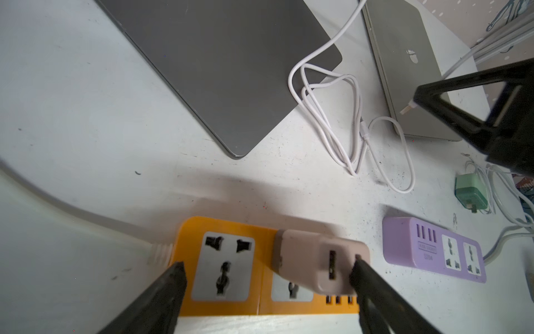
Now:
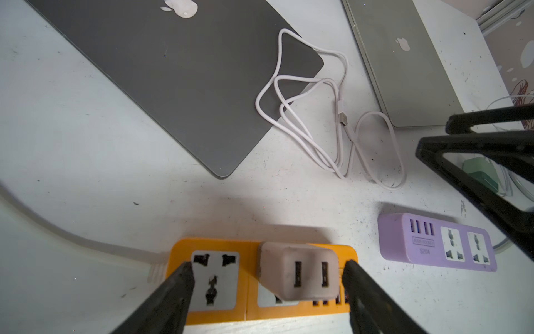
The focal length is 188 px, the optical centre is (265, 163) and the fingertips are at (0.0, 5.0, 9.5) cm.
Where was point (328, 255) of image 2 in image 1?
[361, 247]
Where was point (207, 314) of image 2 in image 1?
[217, 304]
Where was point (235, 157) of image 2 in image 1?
[253, 136]
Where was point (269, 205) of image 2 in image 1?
[281, 194]
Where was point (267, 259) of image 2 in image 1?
[293, 247]
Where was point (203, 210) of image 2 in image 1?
[212, 190]
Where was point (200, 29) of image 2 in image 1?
out of view
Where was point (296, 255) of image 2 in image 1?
[329, 244]
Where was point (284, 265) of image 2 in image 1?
[318, 253]
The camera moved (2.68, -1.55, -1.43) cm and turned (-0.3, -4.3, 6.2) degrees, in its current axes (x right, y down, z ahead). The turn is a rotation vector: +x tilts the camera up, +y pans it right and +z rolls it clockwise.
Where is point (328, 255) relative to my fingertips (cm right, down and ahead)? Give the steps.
Same point in image 1: (361, 247)
Lens distortion: small
With the camera's turn undone = (361, 247) rotated by (0.3, 4.3, -6.2) degrees = (388, 237)
Parallax in x = 388 − 328 = 60 px
Pixels from centre = 388 − 265 = 123 px
Depth = (focal length × move right − pixels from centre × move ahead) ÷ parallax = (188 × 2.68 − 123 × (-1.43)) ÷ 60 = (503.84 − (-175.89)) ÷ 60 = 679.73 ÷ 60 = 11.3 cm
Right of the camera ≈ 3.8 cm
Down from the camera ≈ 5.2 cm
Offset = (right, down, depth) − fingertips = (3.8, 5.2, 11.3) − (0.0, 5.0, 9.5) = (3.8, 0.2, 1.8) cm
Is that point where the fingertips would close? no
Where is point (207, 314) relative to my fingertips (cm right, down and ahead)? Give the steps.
Same point in image 1: (217, 304)
Lens distortion: small
With the camera's turn undone = (217, 304) rotated by (0.3, 4.3, -6.2) degrees = (247, 304)
Parallax in x = 247 − 207 = 40 px
Pixels from centre = 247 − 265 = -18 px
Depth = (focal length × move right − pixels from centre × move ahead) ÷ parallax = (188 × 2.68 − (-18) × (-1.43)) ÷ 40 = (503.84 − 25.74) ÷ 40 = 478.1 ÷ 40 = 12.0 cm
Right of the camera ≈ -3.7 cm
Down from the camera ≈ 9.1 cm
Offset = (right, down, depth) − fingertips = (-3.7, 9.1, 12.0) − (0.0, 5.0, 9.5) = (-3.7, 4.1, 2.5) cm
Is that point where the fingertips would close? no
